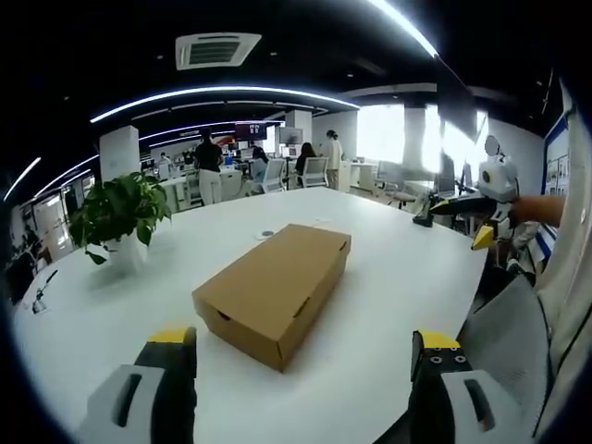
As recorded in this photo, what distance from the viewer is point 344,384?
0.21 meters

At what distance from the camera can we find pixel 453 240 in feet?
1.99

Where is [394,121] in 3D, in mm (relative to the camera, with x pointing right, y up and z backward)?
(2253, 3051, -3871)

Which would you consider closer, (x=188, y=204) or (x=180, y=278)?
(x=180, y=278)

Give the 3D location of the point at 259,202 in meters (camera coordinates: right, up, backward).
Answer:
(-0.249, 0.216, -1.018)

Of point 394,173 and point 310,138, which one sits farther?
point 310,138

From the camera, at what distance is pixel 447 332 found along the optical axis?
0.867ft

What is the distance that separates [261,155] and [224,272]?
9.334 ft

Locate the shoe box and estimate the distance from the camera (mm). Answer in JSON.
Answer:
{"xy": [275, 289], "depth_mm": 265}

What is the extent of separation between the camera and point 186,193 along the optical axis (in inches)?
104.13

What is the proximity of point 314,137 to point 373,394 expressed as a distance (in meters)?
6.81

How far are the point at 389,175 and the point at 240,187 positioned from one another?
3001 mm

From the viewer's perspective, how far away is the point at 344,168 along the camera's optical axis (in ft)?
12.93

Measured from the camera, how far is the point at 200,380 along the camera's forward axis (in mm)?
199

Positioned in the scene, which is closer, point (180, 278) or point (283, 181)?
point (180, 278)

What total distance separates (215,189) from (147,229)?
2477mm

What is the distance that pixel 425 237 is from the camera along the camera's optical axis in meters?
0.63

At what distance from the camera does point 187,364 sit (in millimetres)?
66
